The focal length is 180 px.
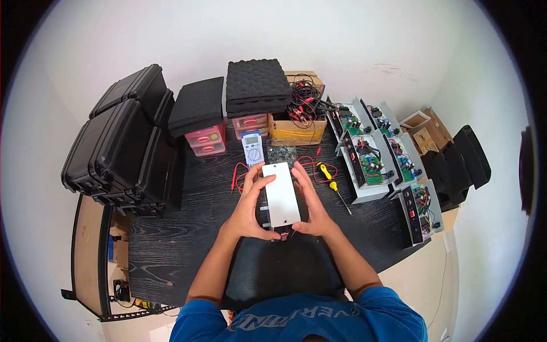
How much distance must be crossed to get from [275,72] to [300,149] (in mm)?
316

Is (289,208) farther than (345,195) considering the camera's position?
No

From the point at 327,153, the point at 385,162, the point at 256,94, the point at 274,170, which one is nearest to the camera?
the point at 274,170

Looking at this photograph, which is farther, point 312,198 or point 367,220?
point 367,220

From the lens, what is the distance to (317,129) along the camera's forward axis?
0.606m

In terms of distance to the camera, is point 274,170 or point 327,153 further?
point 327,153

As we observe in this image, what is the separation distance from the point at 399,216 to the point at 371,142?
0.313m

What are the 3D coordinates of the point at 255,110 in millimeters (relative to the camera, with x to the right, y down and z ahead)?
(-35, -199, 551)

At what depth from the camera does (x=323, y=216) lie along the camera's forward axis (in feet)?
1.212

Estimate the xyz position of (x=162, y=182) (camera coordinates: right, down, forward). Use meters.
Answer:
(-0.310, 0.034, 0.457)

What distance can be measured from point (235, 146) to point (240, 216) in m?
0.393

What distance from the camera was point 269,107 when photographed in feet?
1.807

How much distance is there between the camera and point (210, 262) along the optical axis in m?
0.356

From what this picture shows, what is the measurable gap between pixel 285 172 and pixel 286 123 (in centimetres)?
25.7

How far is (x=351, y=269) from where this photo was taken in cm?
35.6

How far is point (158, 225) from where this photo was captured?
0.520m

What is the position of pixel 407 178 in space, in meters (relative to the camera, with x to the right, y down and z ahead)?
(0.545, 0.029, 0.514)

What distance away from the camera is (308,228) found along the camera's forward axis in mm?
325

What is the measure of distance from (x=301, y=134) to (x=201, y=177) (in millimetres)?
406

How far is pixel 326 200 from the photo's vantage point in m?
0.570

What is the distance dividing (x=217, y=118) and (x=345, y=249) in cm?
52.2

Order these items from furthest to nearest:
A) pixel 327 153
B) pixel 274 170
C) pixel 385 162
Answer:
pixel 327 153 > pixel 385 162 > pixel 274 170

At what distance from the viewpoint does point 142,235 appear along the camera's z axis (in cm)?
50.2
